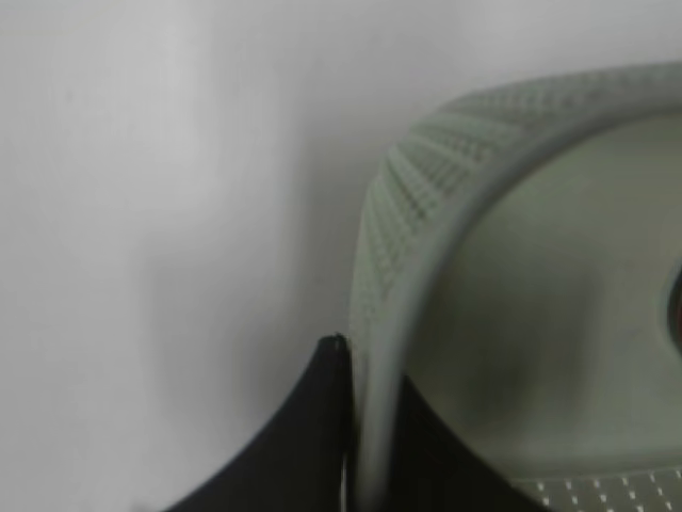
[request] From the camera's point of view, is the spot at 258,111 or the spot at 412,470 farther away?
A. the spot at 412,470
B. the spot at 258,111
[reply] B
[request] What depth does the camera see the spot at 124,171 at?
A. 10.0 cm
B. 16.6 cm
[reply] B
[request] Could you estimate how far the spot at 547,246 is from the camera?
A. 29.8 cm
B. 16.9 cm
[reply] B
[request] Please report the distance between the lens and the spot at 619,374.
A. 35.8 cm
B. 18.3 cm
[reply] B
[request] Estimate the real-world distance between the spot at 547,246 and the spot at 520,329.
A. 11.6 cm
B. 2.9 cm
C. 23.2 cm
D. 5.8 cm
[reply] B
